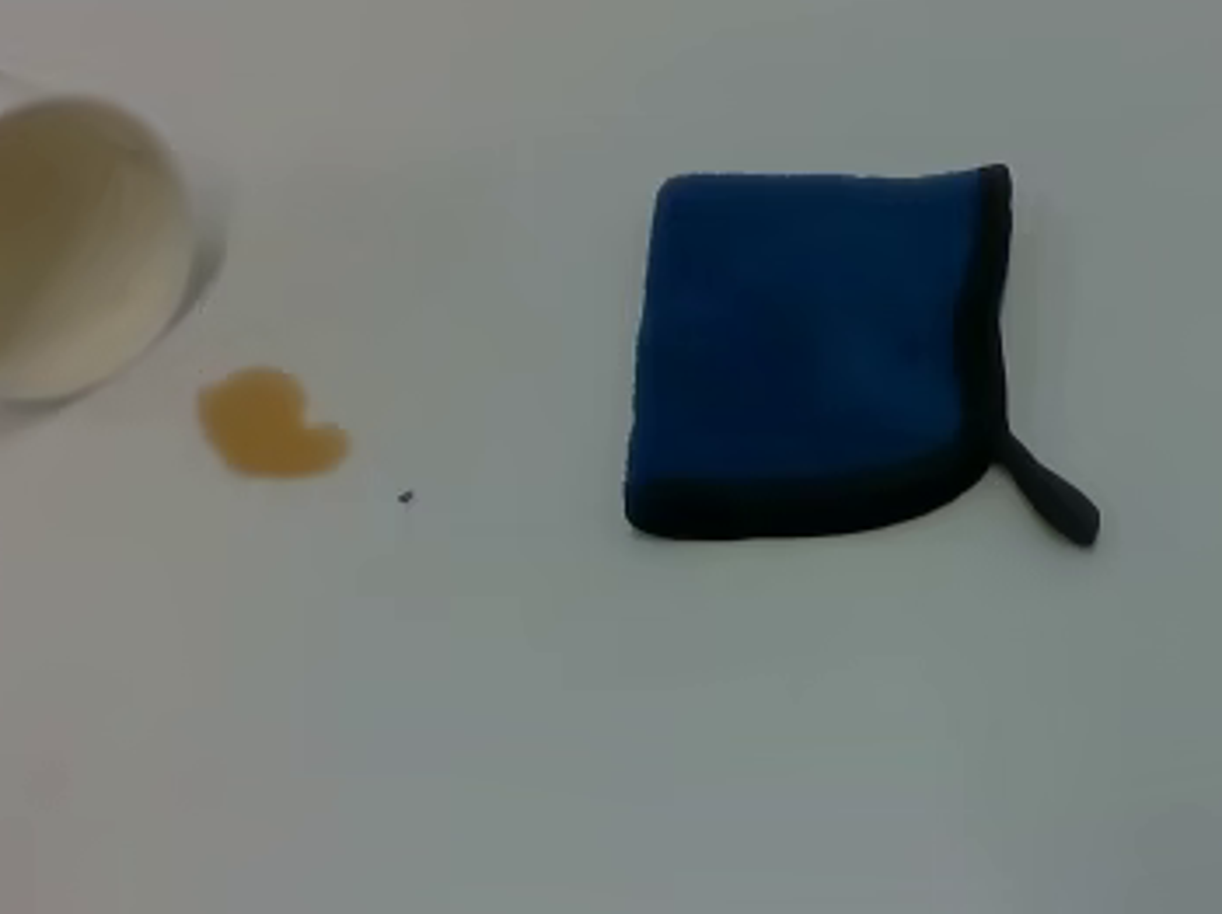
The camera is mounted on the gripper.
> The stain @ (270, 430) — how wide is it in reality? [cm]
3.1 cm
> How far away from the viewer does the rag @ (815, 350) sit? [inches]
23.7 in
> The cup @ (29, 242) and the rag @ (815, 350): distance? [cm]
23.3 cm
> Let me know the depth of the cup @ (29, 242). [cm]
62.3 cm
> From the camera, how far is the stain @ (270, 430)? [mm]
617 mm
